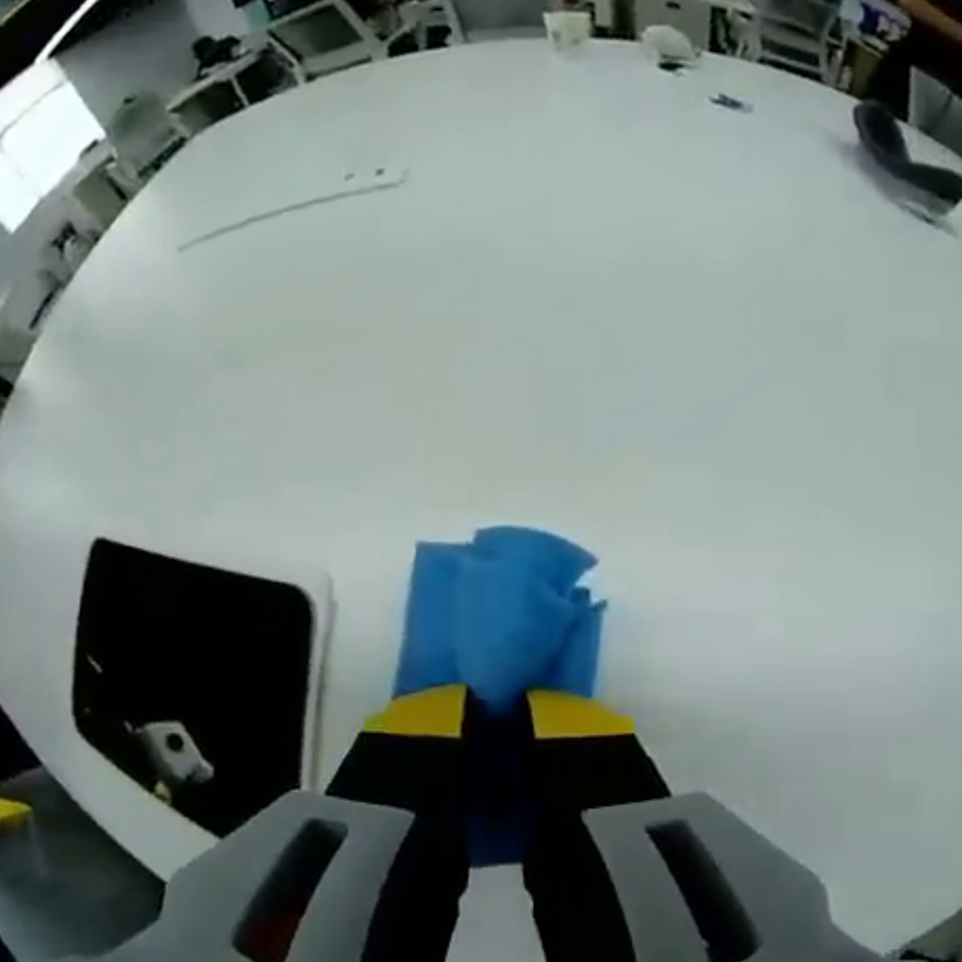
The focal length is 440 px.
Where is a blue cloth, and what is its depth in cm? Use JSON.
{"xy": [498, 622], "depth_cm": 10.6}
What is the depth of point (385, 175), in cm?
33.0
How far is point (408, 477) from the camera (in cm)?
21.6
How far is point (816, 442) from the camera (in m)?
0.183
